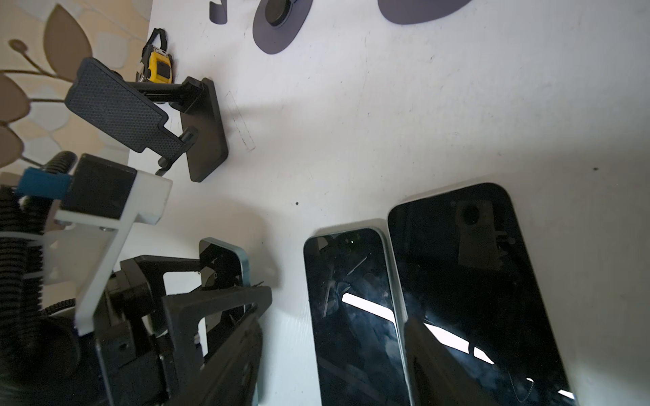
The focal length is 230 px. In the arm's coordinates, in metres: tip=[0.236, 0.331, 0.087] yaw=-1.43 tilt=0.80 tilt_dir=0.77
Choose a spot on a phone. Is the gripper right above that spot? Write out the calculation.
Phone: at (346, 268)
Going straight down, the gripper lands at: (383, 290)
Error right in the image ≈ -0.028 m
Error up in the image ≈ 0.011 m
Image right, in the arm's axes = (cos(yaw), sin(yaw)) = (cos(-1.43), sin(-1.43)) = (0.140, -0.990)
Image up, in the arm's axes = (-sin(yaw), cos(yaw)) = (0.990, 0.140)
Move = error right · image right + error up · image up = -0.028 · (0.140, -0.990) + 0.011 · (0.990, 0.140) = (0.007, 0.029) m
Target = tip + move = (0.236, 0.331) + (0.007, 0.029) = (0.243, 0.360) m
Distance to move = √(0.007² + 0.029²) = 0.030 m
Lined up (within 0.02 m)? 0.030 ≥ 0.02, so no
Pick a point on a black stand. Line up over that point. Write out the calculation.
Black stand: at (113, 103)
Going straight down, the gripper lands at: (383, 290)
Error right in the image ≈ -0.227 m
Error up in the image ≈ 0.149 m
Image right, in the arm's axes = (cos(yaw), sin(yaw)) = (cos(-1.43), sin(-1.43)) = (0.140, -0.990)
Image up, in the arm's axes = (-sin(yaw), cos(yaw)) = (0.990, 0.140)
Move = error right · image right + error up · image up = -0.227 · (0.140, -0.990) + 0.149 · (0.990, 0.140) = (0.116, 0.246) m
Target = tip + move = (0.236, 0.331) + (0.116, 0.246) = (0.352, 0.577) m
Distance to move = √(0.116² + 0.246²) = 0.272 m
Lined up before moving (within 0.02 m)? 0.272 ≥ 0.02, so no
